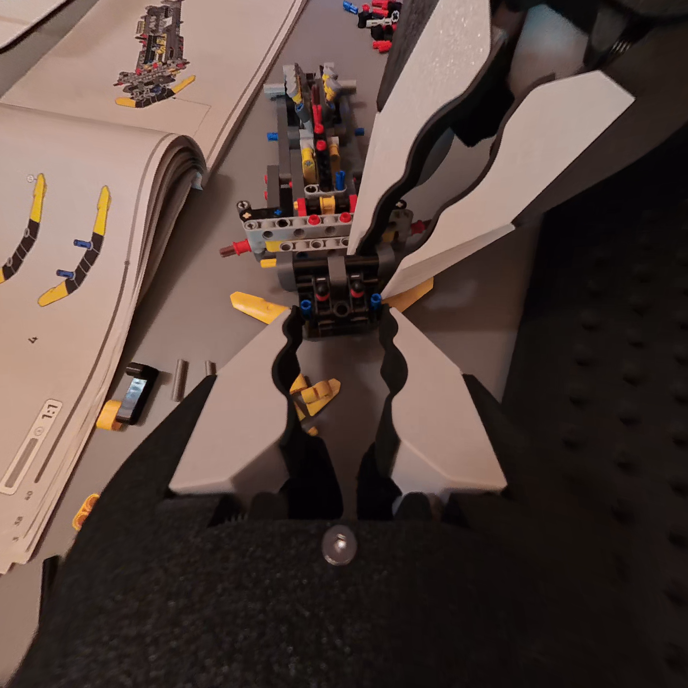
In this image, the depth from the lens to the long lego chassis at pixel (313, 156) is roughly 169 millimetres.
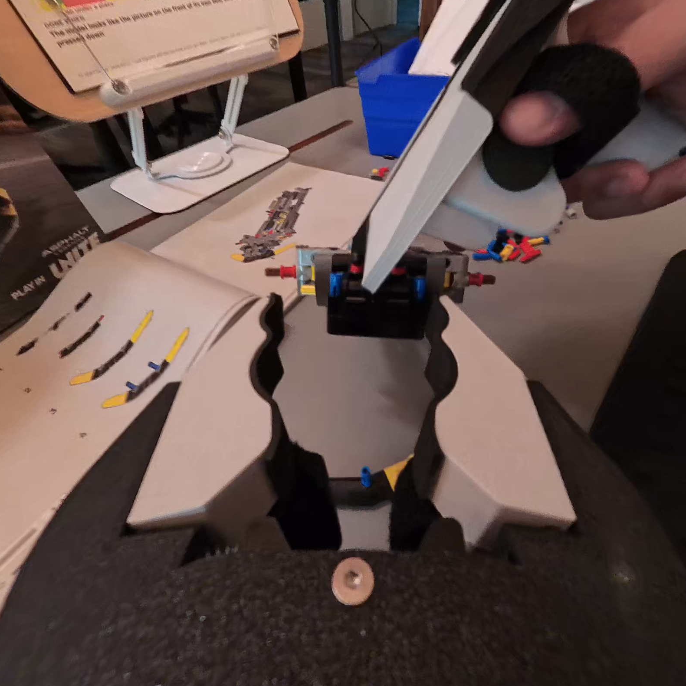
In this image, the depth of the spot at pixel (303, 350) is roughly 282 millimetres.
